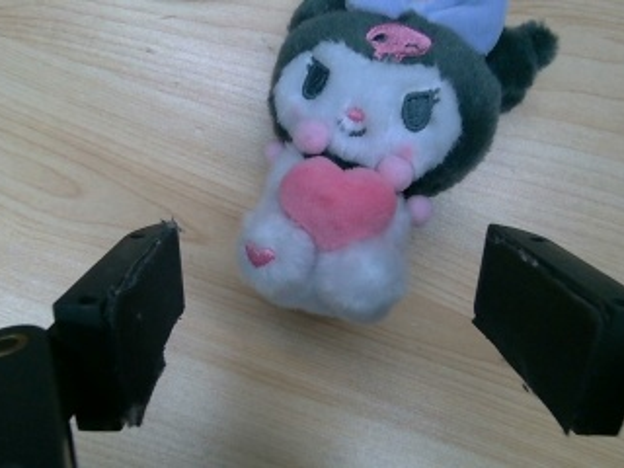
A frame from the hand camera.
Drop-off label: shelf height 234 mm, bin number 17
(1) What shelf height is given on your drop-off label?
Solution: 234 mm
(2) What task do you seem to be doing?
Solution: Picking up a plush toy
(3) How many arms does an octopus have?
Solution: Eight
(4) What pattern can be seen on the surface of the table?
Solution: Wood grain
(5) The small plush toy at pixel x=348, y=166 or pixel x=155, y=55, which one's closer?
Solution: That would be the small plush toy at pixel x=348, y=166.
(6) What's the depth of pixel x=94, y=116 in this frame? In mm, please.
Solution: 157 mm or so.
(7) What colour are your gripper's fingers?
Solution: Your gripper's fingers are black.
